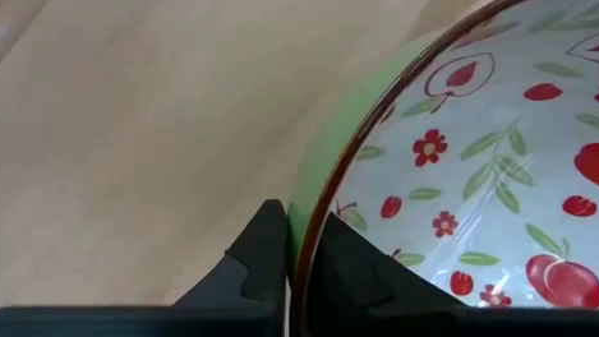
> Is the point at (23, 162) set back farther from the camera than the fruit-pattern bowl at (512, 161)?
no
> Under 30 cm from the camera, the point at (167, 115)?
yes
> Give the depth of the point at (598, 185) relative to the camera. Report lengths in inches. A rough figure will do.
6 in
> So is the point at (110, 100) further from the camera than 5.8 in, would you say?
no
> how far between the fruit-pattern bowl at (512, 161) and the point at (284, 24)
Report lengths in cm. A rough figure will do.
9 cm
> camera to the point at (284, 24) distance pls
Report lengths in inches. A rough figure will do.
5 in
